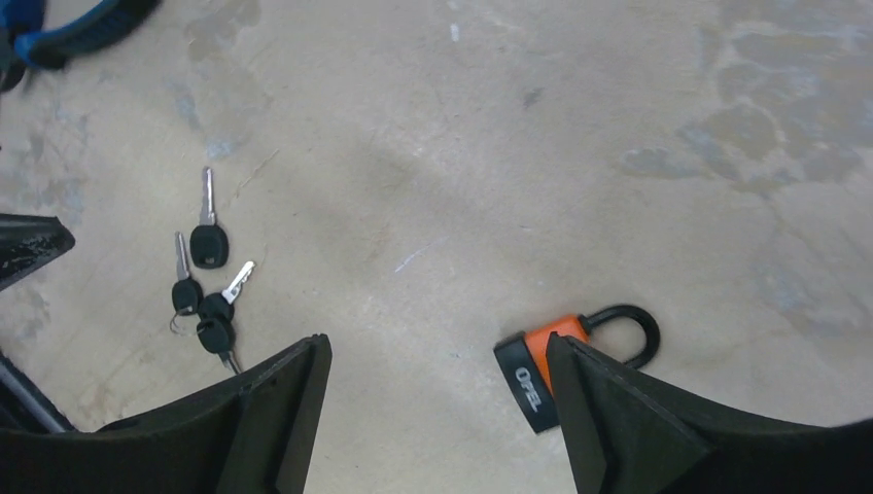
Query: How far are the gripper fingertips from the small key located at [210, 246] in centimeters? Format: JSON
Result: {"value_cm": 19.8}
